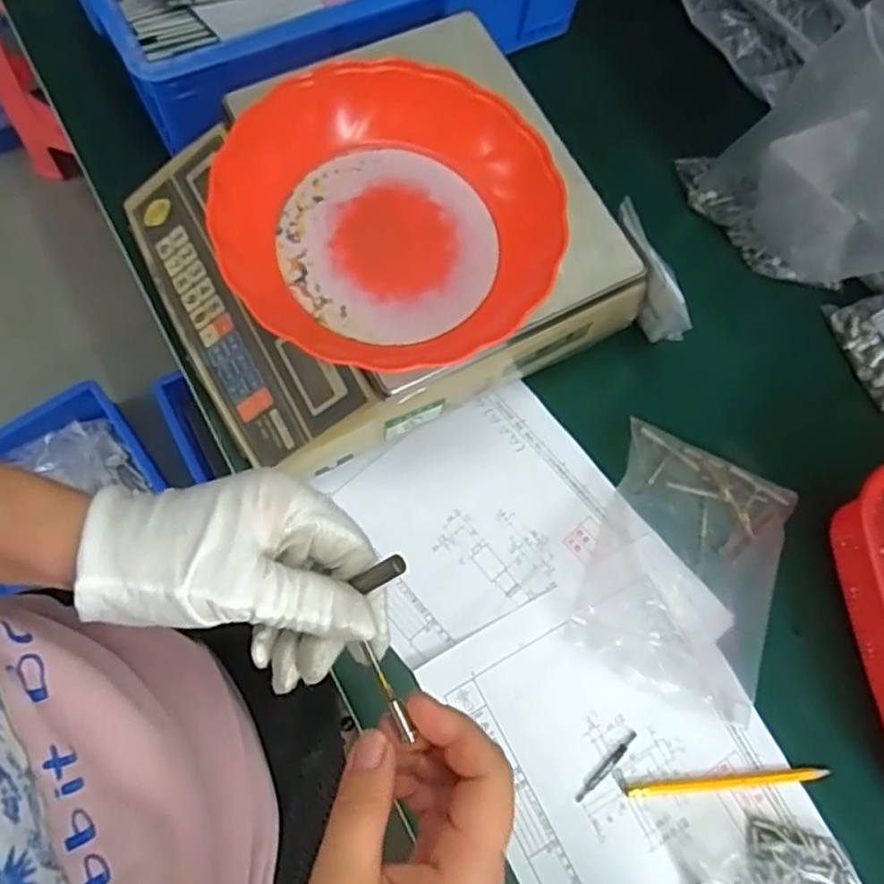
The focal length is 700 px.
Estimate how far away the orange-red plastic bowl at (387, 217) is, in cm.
45.3
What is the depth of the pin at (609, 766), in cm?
49.8
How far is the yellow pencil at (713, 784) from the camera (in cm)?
49.9
